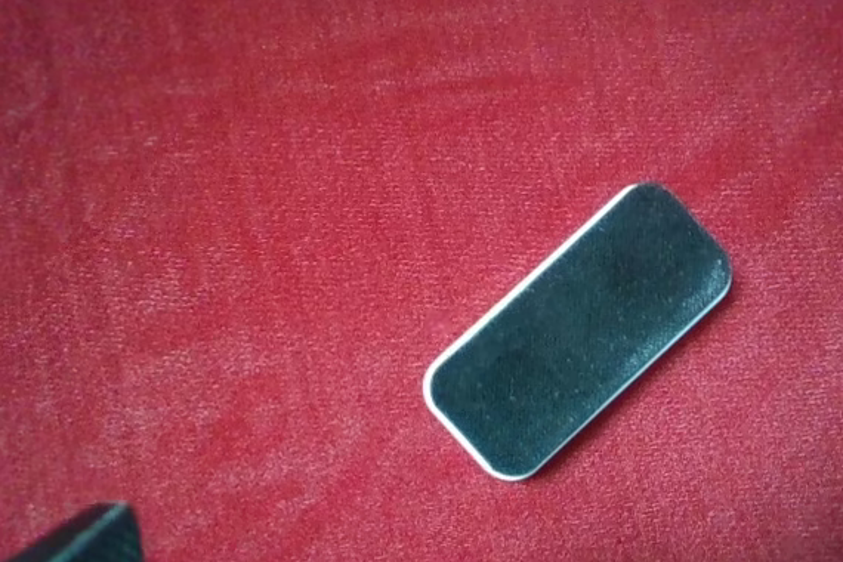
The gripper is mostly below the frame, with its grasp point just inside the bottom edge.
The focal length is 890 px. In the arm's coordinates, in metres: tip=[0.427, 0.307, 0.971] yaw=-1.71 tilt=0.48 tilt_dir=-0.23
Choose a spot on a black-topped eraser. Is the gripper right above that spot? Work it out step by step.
Black-topped eraser: pixel (639, 274)
Spot straight below the gripper: (458, 454)
Offset right in the image ≈ 0.069 m
Offset up in the image ≈ 0.070 m
Image right, in the arm's axes = (cos(yaw), sin(yaw)) = (cos(-1.71), sin(-1.71)) = (-0.139, -0.990)
Image up, in the arm's axes = (-sin(yaw), cos(yaw)) = (0.990, -0.139)
Move = offset right * image right + offset up * image up = 0.069 * (-0.139, -0.990) + 0.070 * (0.990, -0.139) = (0.060, -0.078) m
Goal = tip + move = (0.427, 0.307) + (0.060, -0.078) = (0.487, 0.229) m
Length of the move = sqrt(0.060^2 + (-0.078)^2) = 0.098 m
Lined up (within 0.02 m)? 0.098 >= 0.02, so no
